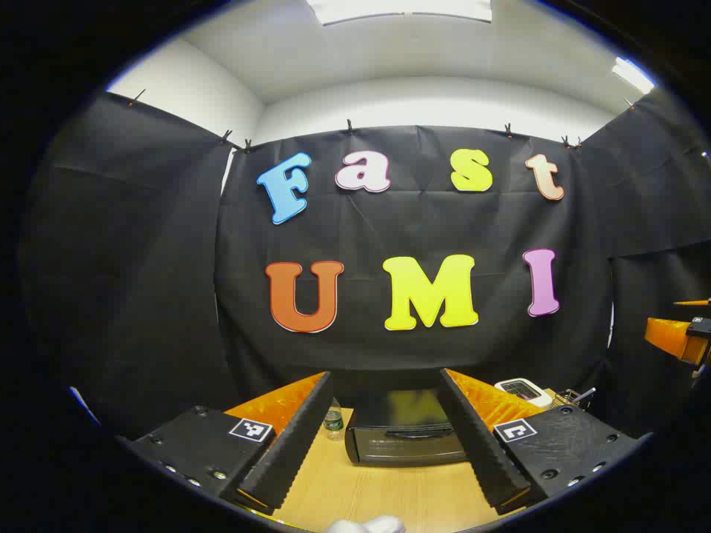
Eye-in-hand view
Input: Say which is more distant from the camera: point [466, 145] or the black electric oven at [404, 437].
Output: point [466, 145]
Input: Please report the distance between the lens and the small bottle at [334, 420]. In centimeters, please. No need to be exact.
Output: 52 centimeters
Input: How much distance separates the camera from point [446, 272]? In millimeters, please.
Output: 814 millimeters
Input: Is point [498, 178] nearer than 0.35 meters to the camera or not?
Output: no
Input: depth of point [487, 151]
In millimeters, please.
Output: 863 millimeters
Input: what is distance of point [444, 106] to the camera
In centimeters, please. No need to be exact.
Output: 97 centimeters
